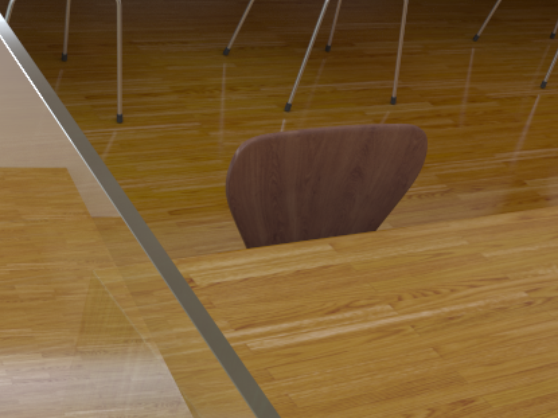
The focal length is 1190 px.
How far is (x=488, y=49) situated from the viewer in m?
4.40

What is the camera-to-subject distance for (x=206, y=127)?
10.8 feet

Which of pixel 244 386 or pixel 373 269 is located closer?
pixel 244 386

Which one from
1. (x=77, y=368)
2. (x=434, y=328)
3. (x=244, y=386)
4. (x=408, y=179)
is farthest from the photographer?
(x=408, y=179)

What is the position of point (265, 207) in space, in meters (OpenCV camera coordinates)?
(-0.02, 0.00, 1.85)

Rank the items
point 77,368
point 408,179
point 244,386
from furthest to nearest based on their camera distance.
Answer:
point 408,179 > point 77,368 > point 244,386

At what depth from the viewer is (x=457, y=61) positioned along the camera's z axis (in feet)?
13.8

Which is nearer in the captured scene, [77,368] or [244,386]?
[244,386]

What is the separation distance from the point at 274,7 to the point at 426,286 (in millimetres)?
2640

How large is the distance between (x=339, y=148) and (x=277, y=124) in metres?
1.55

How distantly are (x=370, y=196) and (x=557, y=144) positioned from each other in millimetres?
1989

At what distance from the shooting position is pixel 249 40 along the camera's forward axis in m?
3.90

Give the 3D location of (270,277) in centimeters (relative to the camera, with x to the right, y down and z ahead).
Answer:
(-1, 9, 163)

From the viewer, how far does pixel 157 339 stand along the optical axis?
129cm

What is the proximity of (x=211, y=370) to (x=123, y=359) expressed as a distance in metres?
0.21

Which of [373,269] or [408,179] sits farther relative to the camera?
[408,179]

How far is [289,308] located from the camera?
158 centimetres

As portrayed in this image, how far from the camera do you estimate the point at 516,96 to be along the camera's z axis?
4.08 metres

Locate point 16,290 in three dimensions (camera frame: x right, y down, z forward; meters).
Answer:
(-0.37, 0.12, 1.67)

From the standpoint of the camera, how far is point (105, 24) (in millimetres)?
3717

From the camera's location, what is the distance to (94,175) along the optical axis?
4.63 feet

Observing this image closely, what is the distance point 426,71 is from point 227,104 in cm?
89

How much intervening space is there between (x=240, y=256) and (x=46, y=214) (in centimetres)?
28
